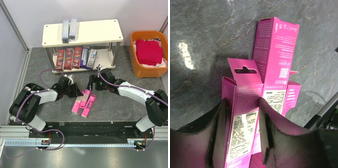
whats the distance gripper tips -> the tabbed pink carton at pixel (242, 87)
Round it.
3 centimetres.

